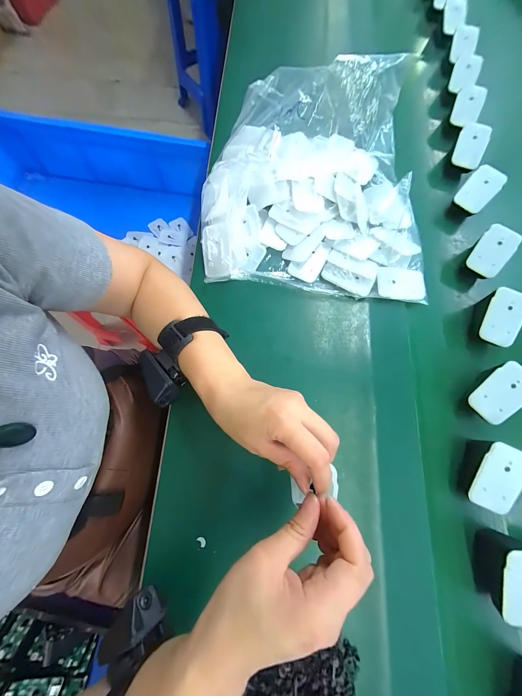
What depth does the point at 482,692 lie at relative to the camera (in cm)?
23.3

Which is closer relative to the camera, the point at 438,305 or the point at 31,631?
the point at 438,305

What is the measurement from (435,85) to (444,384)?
56.8cm

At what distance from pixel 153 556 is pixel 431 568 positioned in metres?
0.30

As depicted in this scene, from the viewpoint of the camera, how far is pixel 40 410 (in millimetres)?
185

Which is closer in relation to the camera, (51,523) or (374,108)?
(51,523)

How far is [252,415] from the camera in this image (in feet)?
0.64

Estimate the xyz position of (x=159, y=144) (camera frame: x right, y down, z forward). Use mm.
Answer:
(-230, -461, 555)

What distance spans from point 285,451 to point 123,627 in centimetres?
18.3

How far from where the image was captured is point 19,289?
17.8 cm

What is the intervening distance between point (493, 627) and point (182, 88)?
1.89m

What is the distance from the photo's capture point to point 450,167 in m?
0.39

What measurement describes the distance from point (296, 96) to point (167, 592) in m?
0.58

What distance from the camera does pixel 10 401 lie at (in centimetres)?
16.6

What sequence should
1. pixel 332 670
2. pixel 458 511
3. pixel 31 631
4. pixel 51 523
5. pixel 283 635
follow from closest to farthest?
pixel 283 635 < pixel 51 523 < pixel 332 670 < pixel 458 511 < pixel 31 631

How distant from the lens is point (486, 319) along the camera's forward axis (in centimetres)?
29.9

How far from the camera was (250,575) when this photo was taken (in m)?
0.16

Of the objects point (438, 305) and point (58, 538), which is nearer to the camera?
point (58, 538)

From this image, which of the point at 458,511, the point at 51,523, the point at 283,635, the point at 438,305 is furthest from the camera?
the point at 438,305

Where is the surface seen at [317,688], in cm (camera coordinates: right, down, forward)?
(5.0, 30.4, 21.9)

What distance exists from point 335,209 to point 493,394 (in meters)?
0.31

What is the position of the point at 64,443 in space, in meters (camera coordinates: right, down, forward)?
(-0.164, 0.080, 0.205)

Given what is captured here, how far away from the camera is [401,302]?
33.1 centimetres
